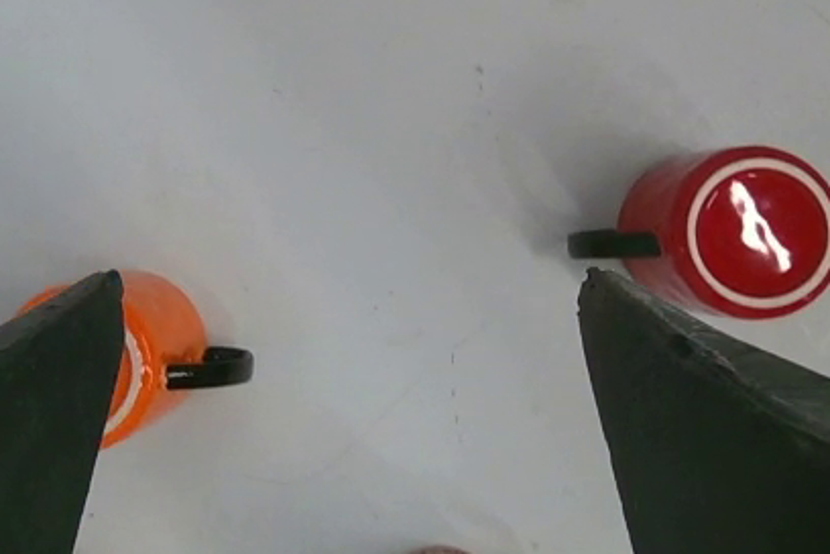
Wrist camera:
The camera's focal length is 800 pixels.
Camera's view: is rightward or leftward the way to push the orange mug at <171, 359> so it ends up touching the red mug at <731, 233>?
rightward
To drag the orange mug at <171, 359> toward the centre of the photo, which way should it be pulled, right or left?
right
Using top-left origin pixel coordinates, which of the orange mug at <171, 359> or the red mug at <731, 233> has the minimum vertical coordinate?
the red mug
